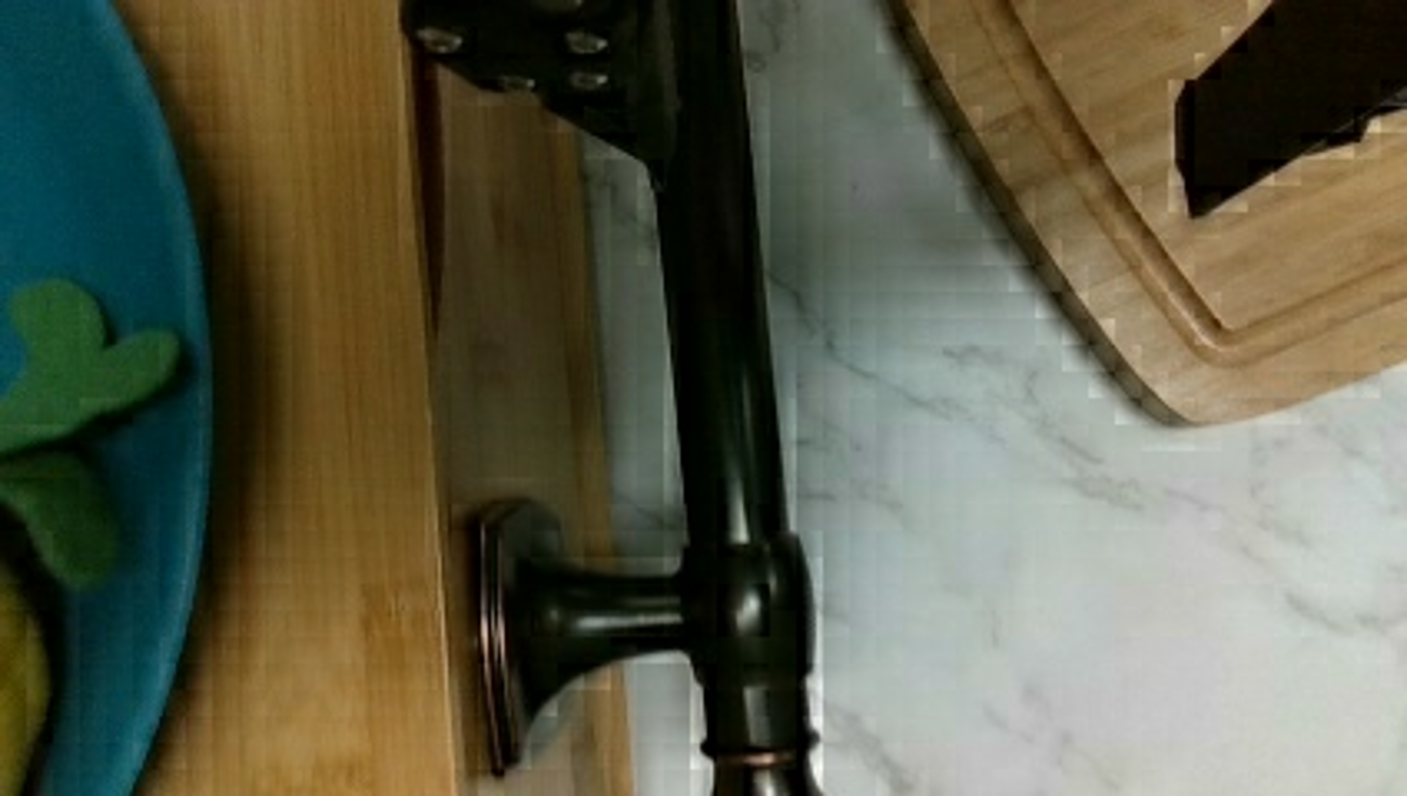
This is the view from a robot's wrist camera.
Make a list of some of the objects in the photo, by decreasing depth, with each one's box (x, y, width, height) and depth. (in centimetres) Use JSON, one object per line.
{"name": "wooden cutting board", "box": [893, 0, 514, 425], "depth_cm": 26.7}
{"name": "black metal faucet", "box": [405, 0, 415, 796], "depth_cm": 20.3}
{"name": "wooden cutting board", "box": [116, 0, 514, 796], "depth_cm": 17.4}
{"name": "blue plate", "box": [0, 0, 212, 796], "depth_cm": 17.0}
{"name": "green toy vegetable", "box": [0, 279, 179, 517], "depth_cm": 16.0}
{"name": "yellow toy food", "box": [0, 564, 50, 232], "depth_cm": 15.4}

